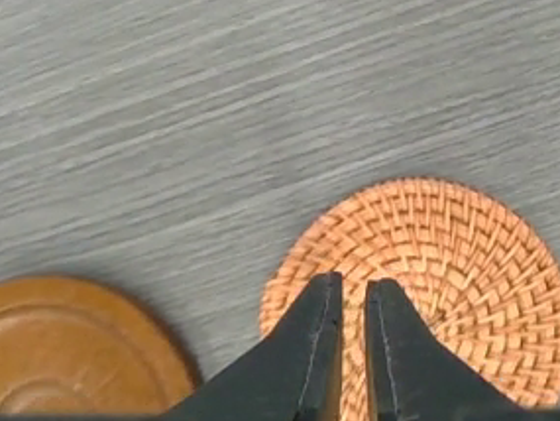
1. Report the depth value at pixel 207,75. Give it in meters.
0.267 m.
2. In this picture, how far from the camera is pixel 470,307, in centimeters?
23.8 cm.
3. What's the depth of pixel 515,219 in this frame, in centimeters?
23.8 cm.
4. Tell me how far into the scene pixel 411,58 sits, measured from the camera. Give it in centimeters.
25.3 cm.
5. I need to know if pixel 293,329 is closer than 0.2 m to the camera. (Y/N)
Y.
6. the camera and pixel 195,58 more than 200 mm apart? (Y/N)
Y.
